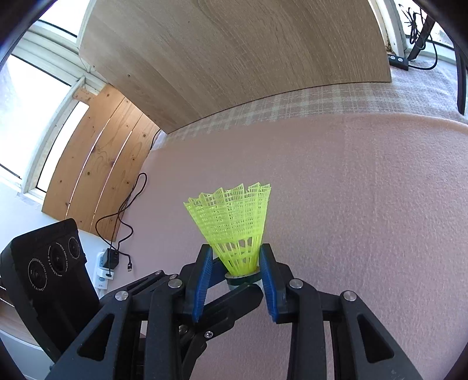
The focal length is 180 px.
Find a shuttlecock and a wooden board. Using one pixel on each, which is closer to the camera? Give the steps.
Shuttlecock: at (230, 218), depth ~ 12.1 cm
Wooden board: at (187, 61), depth ~ 22.9 cm
Comparison: 12.1 < 22.9
Answer: shuttlecock
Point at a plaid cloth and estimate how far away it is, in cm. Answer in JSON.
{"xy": [343, 99], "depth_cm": 17.7}
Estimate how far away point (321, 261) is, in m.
0.141
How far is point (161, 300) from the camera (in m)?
0.063
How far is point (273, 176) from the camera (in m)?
0.206
